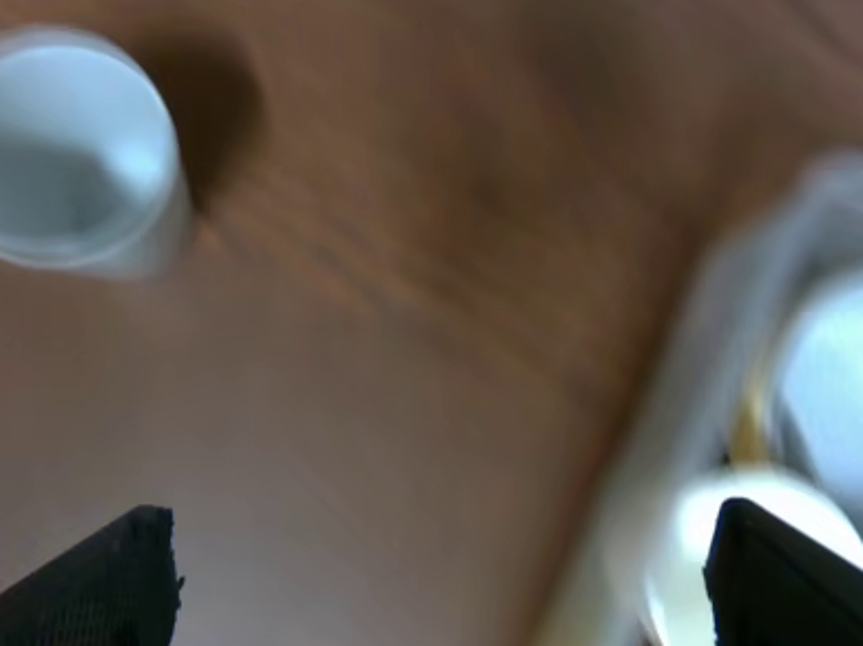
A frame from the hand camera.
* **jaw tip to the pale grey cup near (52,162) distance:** 0.260 m.
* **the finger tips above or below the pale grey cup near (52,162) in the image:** Below.
